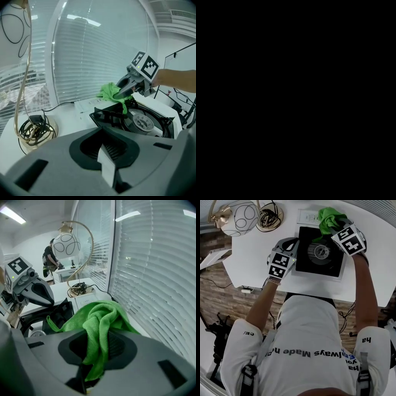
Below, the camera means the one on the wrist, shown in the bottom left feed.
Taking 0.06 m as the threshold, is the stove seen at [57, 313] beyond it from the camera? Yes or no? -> Yes
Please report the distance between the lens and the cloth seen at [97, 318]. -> Approximately 9.3 cm.
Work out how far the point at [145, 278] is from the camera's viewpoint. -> Roughly 16.9 cm from the viewpoint.
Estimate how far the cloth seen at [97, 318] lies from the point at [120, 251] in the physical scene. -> Around 31.3 cm, point to point.
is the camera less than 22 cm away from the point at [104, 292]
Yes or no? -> No
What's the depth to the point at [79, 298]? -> 19.3 cm from the camera.
